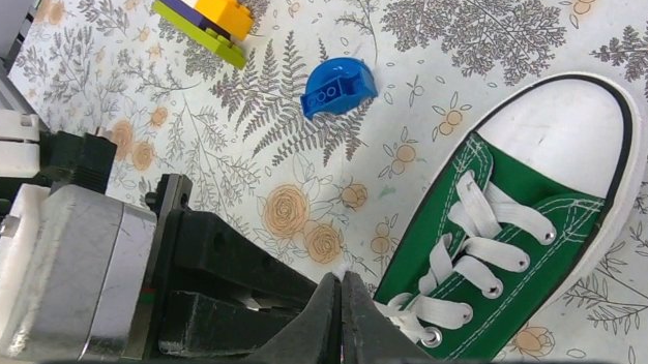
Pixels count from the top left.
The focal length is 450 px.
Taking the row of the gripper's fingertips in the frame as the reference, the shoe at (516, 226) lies above it.
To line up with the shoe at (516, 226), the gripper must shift right.
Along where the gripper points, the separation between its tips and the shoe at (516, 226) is 4.6 centimetres.
